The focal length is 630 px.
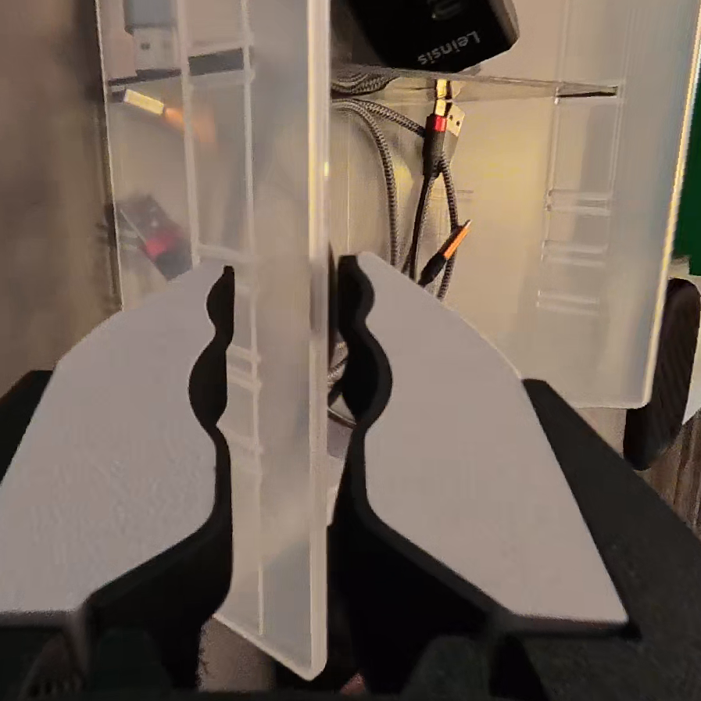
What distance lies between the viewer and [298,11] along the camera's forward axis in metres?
0.112

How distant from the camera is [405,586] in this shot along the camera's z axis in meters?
0.071

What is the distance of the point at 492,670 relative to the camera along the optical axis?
0.069 m

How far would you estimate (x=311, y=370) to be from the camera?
133mm

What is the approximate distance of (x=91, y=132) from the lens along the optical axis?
0.177 meters

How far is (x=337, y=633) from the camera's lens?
301 millimetres

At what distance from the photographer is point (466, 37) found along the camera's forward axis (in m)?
0.230

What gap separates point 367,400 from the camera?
10.1cm
